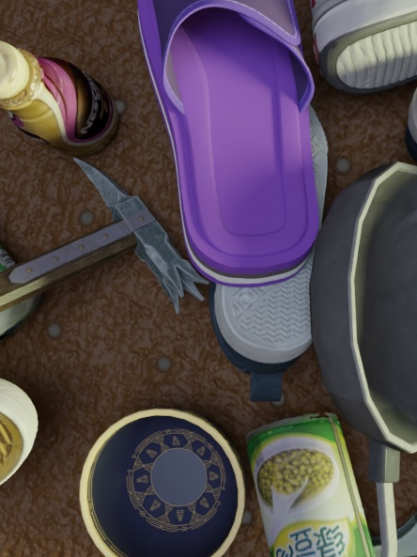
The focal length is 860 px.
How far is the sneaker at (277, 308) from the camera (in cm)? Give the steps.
Edge pixels: (311, 110), (281, 402)
Real size parallel to the image plane ≈ 20.3 cm
Size in the image = √((311 - 281)² + (402 - 110)²) = 294 px
Distance from the camera = focal length · real size / size in the image = 860 · 20.3 / 294 = 59.4 cm
